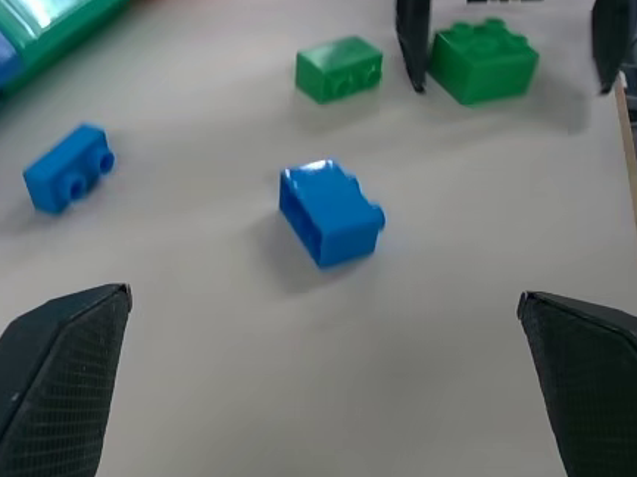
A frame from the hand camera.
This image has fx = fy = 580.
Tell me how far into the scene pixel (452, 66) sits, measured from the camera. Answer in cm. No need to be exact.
26

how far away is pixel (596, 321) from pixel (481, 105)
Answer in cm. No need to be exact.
19

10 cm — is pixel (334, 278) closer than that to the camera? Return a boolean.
False

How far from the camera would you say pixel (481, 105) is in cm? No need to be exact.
26

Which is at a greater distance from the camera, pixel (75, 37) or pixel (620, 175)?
pixel (75, 37)

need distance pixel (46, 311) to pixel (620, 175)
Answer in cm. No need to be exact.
22

